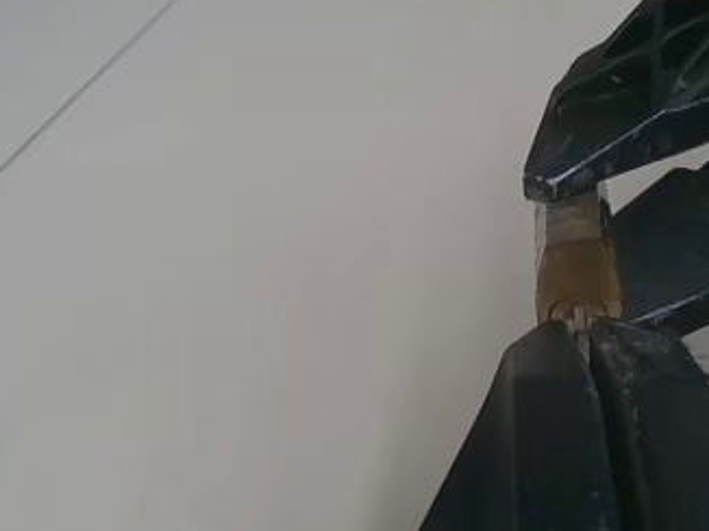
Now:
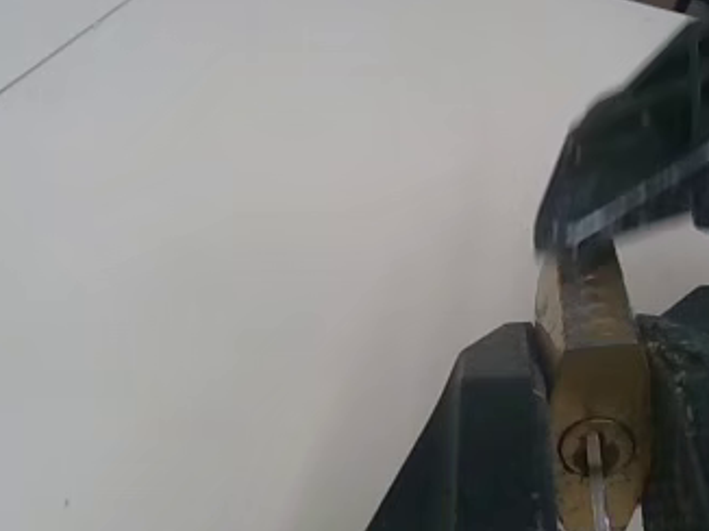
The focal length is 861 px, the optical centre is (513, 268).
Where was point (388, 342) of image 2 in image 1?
[434, 290]
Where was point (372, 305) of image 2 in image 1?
[417, 259]
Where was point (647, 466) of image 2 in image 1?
on the gripper
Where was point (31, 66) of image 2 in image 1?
[84, 79]
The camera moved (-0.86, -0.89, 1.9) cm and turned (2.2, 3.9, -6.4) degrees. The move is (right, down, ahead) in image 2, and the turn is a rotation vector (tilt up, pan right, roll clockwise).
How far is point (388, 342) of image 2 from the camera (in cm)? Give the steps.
Same point in image 1: (434, 290)
Lens distortion: small
Without the rotation = (434, 290) rotated by (-2.2, -3.9, 6.4) degrees = (371, 311)
Disparity in y = 311 - 342 = -31 px
Pixels from centre = 311 - 268 = 43 px
Depth = (focal length * move down - pixels from centre * move ahead) / disparity = (861 * (-0.89) - 43 * 1.9) / (-31) = (-766.29 - 81.7) / (-31) = -847.99 / (-31) = 27.4 cm
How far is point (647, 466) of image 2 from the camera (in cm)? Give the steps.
Same point in image 1: it moves with the camera, so can't triangulate
Estimated depth ≈ 9.1 cm
